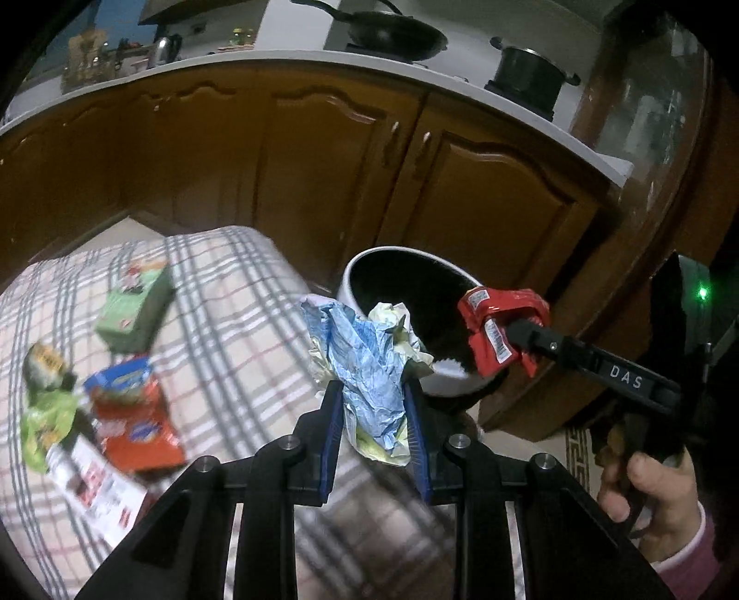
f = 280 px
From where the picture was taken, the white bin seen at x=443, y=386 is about 23.2 cm away.
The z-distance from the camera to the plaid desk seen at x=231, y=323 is 22.7 cm.
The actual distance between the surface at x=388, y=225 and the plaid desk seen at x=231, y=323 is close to 51.5 cm.
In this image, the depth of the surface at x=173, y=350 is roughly 19.4 cm.
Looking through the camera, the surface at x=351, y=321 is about 12.0 cm away.
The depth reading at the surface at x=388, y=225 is 66.6 cm.
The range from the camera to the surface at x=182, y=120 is 67.0 cm.
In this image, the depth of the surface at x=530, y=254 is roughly 57.7 cm.
